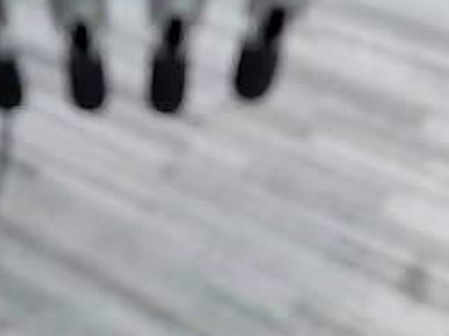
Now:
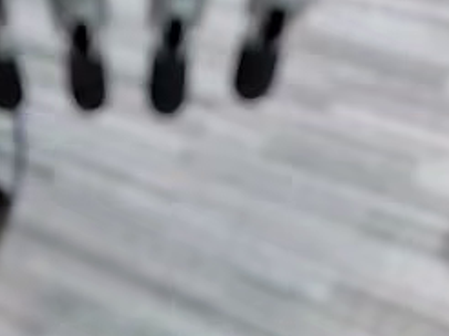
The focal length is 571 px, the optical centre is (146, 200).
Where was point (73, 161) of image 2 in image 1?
[57, 163]
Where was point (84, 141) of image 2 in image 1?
[72, 146]
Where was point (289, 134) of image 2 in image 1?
[268, 157]
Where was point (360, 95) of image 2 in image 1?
[340, 126]
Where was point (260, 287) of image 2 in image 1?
[225, 303]
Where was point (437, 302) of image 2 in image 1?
[394, 333]
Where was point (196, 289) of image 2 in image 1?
[162, 299]
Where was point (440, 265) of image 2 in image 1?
[401, 297]
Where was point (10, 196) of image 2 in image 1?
out of view
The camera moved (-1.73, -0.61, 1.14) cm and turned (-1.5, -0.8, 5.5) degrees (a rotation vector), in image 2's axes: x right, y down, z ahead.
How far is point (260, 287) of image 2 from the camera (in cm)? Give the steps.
In image 1: (225, 303)
Lens distortion: small
Corrected for the turn = (225, 303) rotated by (1.5, 0.8, -5.5) degrees = (242, 279)
Parallax in x = 242 - 260 = -18 px
Pixels from centre = 242 - 146 = 96 px
Depth = (focal length * move right - pixels from centre * move ahead) / parallax = (571 * (-1.73) - 96 * 1.14) / (-18) = (-987.83 - 109.44) / (-18) = -1097.27 / (-18) = 61.0 cm
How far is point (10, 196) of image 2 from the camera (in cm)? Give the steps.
In image 1: out of view, so can't triangulate
Depth by eye: about 70.6 cm
